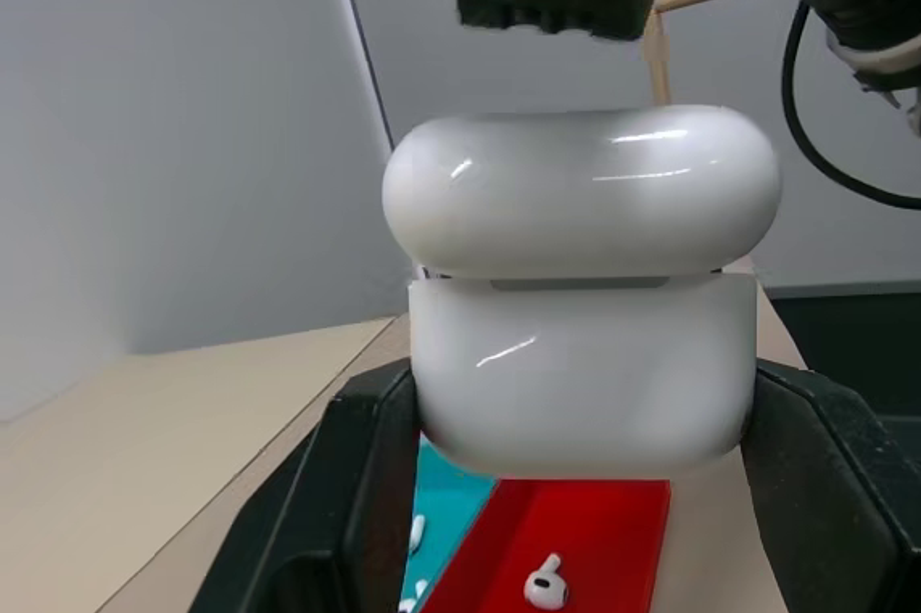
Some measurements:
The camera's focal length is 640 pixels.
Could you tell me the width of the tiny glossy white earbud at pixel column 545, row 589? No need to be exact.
16 mm
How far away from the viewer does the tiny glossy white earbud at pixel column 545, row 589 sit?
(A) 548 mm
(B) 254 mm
B
